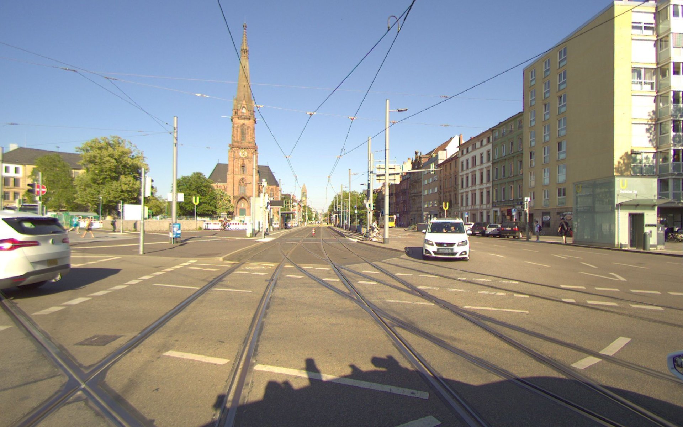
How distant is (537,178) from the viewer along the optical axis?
4659 cm

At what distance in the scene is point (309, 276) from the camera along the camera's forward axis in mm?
9443

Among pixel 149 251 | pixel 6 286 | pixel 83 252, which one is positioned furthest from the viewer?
pixel 149 251

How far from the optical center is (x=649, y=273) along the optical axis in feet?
32.1

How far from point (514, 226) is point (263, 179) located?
24401 mm

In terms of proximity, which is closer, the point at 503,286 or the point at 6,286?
the point at 6,286

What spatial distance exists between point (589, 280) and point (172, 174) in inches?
863

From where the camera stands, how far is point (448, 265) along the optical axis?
12.1 meters

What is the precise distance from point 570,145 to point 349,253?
36846mm

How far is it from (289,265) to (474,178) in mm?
60277

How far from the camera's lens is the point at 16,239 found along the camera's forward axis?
20.2 ft

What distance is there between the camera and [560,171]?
42404 millimetres

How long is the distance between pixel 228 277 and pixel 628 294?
9.35 metres

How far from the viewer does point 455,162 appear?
74.3 meters

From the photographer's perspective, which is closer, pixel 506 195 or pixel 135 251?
pixel 135 251

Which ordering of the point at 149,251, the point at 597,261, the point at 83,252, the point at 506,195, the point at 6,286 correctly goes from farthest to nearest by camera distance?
the point at 506,195
the point at 149,251
the point at 597,261
the point at 83,252
the point at 6,286

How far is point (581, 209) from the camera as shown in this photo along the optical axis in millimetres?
23546

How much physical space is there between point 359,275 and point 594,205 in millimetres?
20538

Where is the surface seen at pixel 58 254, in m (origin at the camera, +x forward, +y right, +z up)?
(6.50, -5.30, -0.69)

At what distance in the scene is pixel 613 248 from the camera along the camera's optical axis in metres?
18.7

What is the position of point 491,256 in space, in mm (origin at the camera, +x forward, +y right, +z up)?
(14598, 6158, -1616)

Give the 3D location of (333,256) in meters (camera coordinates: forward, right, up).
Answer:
(14.88, -0.44, -1.63)

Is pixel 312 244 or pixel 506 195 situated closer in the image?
pixel 312 244
